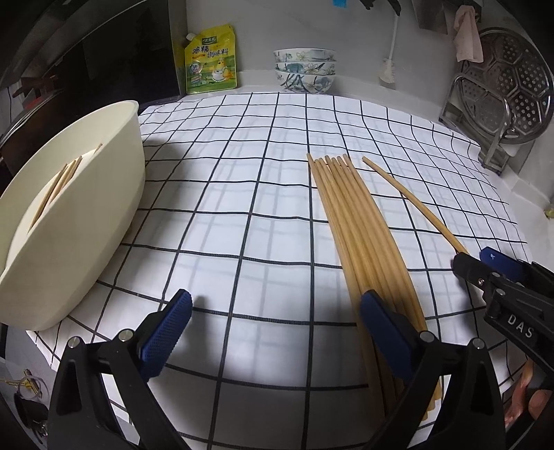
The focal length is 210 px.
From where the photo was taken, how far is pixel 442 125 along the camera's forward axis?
37.6 cm

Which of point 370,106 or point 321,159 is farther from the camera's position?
point 370,106

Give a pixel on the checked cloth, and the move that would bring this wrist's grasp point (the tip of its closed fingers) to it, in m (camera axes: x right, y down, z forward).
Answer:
(242,207), offset (-0.027, -0.054, 0.036)

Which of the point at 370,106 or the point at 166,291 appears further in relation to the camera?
the point at 370,106

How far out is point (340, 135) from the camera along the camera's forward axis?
250 millimetres

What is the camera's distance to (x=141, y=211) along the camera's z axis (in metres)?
0.164

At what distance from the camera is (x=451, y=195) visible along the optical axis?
0.191m

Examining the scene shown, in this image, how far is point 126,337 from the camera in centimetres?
6.1

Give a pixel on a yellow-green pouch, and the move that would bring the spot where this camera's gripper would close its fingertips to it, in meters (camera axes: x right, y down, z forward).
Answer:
[211, 59], offset (-0.151, -0.434, 0.219)

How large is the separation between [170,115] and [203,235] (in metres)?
0.289

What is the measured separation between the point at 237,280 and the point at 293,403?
3.22 inches

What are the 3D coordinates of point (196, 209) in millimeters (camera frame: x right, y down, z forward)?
(-66, -19, 166)

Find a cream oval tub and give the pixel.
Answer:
[79, 221]

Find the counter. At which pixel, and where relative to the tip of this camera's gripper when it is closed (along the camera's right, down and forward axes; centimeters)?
(130, 268), offset (-10.9, -0.8, -0.1)

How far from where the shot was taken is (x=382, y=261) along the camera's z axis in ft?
0.441

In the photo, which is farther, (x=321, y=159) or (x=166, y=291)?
(x=321, y=159)

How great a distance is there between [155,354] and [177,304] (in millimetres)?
31

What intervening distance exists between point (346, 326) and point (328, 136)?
0.225 metres

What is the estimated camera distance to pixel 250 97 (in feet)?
1.010

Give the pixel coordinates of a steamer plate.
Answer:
(524, 84)

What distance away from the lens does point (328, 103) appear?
29.6 cm

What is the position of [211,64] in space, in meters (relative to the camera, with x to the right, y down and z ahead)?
(-0.152, -0.387, 0.358)
